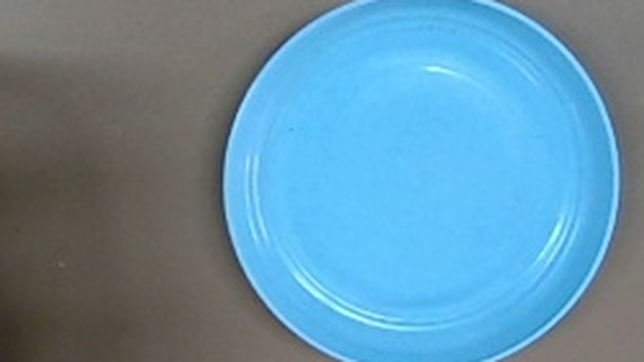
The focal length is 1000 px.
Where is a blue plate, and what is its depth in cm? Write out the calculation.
Position in the image: (422, 157)
Opposite edges: (224, 182), (619, 182)
Size in the image = 619 - 224 = 395 px
Physical size ≈ 19.9 cm
Distance from the camera = focal length * physical size / size in the image = 1000 * 19.9 / 395 = 50.4 cm
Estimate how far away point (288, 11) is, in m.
0.511
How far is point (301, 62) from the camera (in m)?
0.499
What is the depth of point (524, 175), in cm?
51.1
